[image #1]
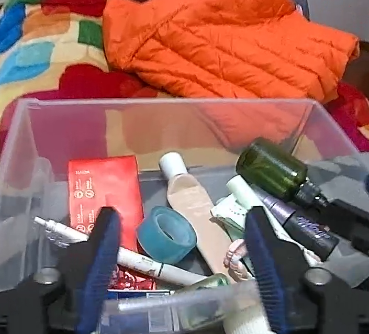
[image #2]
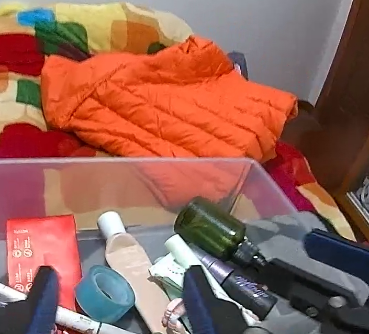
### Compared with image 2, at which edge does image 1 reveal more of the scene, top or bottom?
bottom

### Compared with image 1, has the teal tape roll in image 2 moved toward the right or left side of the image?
left

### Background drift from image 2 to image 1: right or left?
right

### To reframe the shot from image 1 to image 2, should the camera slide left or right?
right

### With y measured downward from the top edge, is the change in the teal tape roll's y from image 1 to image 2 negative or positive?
positive

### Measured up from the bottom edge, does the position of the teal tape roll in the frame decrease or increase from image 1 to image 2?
decrease

